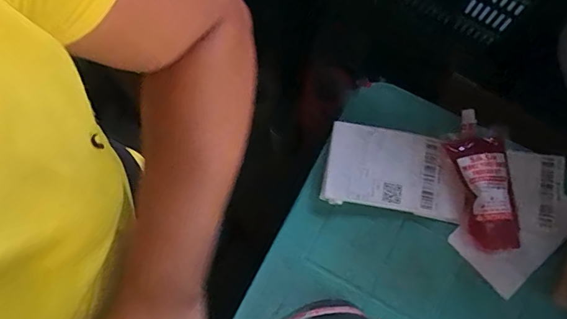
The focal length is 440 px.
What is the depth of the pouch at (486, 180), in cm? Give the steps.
Edge pixels: (467, 109), (493, 252)
Real span ~ 18.1 cm
Span in pixels = sqrt((493 - 467)**2 + (252 - 109)**2) = 145 px
Depth = focal length * real span / span in pixels = 440 * 18.1 / 145 = 54.9 cm
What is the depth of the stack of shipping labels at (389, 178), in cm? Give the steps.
Edge pixels: (324, 167), (459, 189)
Real span ~ 17.2 cm
Span in pixels = sqrt((459 - 324)**2 + (189 - 167)**2) = 137 px
Depth = focal length * real span / span in pixels = 440 * 17.2 / 137 = 55.2 cm
